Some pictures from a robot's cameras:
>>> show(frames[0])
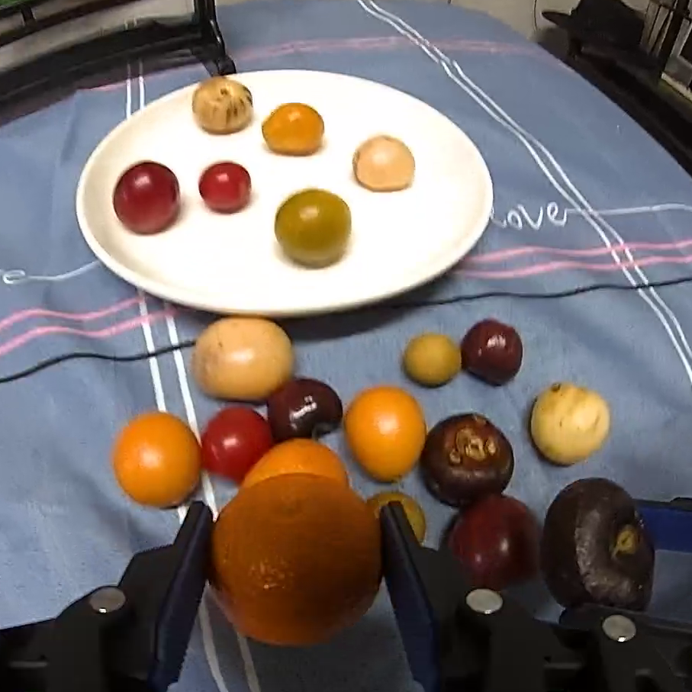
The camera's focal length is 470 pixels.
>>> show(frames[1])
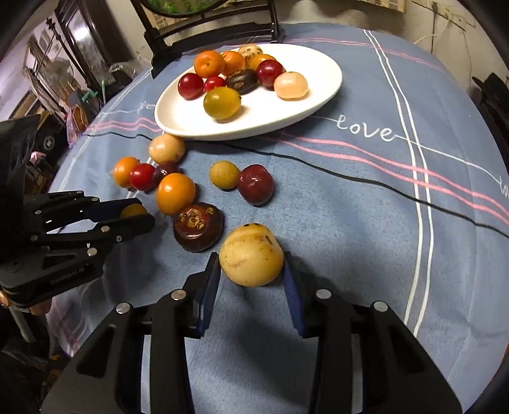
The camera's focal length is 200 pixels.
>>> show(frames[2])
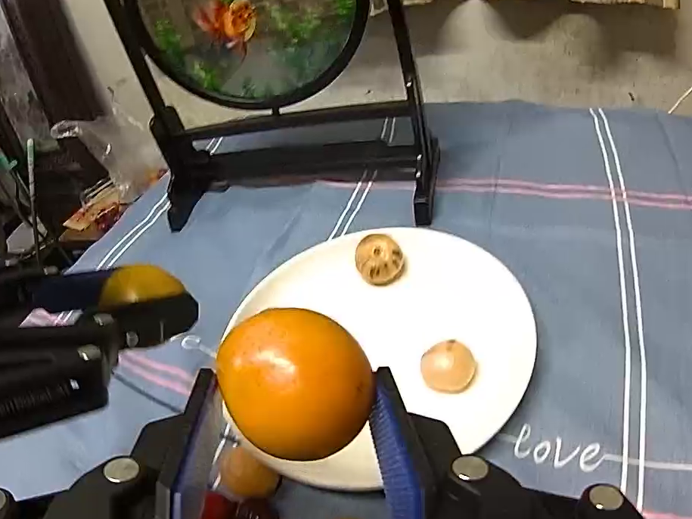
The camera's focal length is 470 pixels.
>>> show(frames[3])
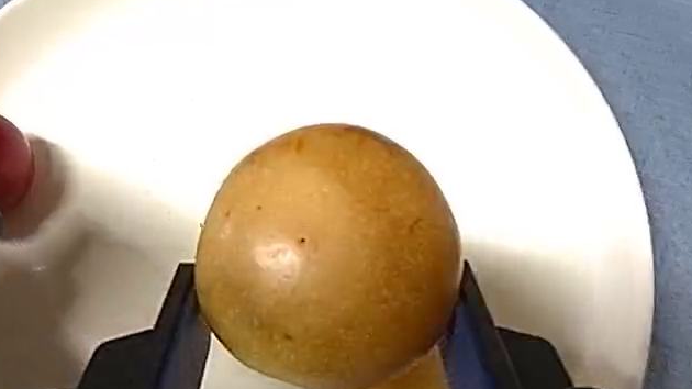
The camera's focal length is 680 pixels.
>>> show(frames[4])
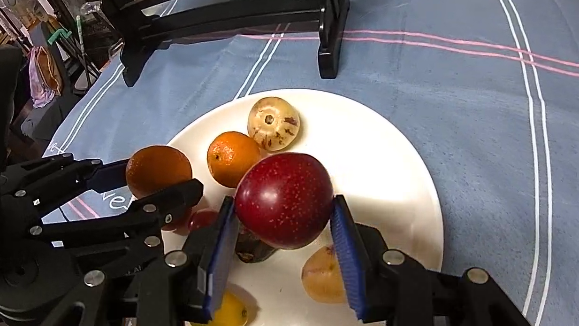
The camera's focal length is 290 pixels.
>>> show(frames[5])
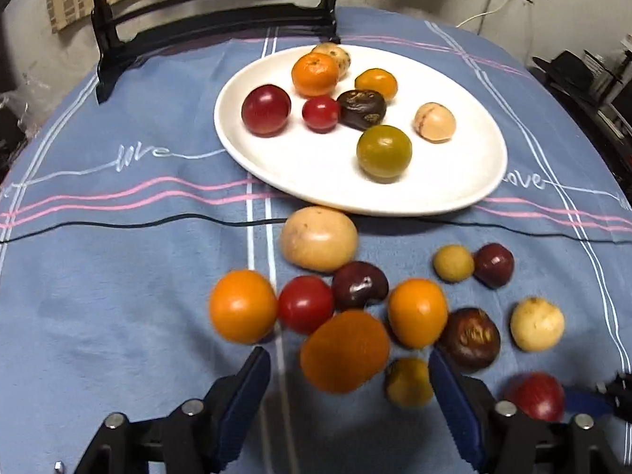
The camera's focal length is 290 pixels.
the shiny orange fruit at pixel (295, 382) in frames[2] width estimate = 3.5cm
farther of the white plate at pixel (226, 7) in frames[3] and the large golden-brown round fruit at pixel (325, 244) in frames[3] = the white plate
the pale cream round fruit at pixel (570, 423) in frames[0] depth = 18.0cm
